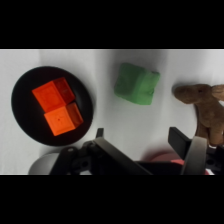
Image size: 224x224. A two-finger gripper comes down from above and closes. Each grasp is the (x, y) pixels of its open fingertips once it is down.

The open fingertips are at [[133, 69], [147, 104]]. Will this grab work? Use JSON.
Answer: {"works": false, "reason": "finger_hits_object"}

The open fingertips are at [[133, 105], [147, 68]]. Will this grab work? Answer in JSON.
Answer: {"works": true}

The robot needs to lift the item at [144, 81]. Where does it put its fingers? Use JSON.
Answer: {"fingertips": [[131, 104], [143, 66]]}

